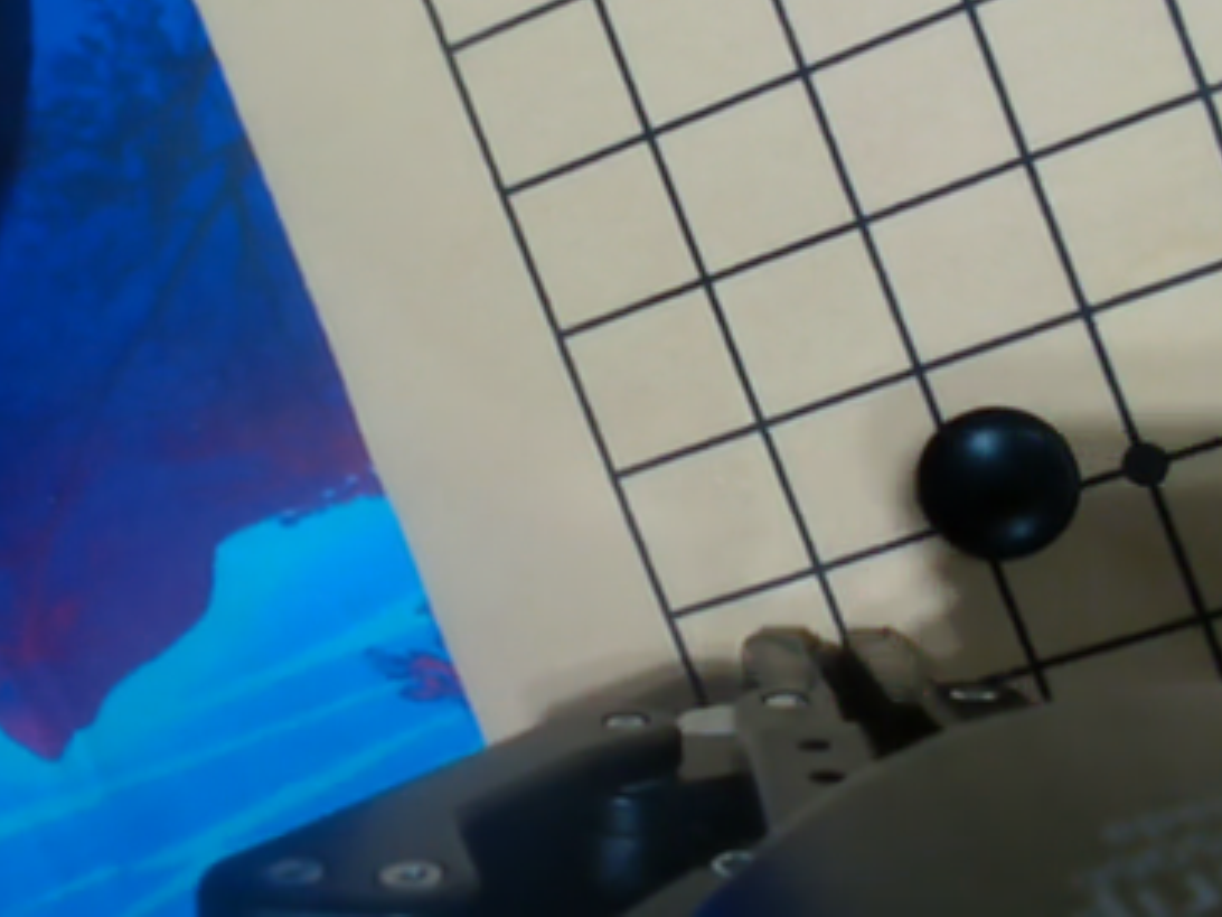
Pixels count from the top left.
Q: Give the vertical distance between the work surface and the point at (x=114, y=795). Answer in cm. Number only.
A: 0.0
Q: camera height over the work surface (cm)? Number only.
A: 21.9
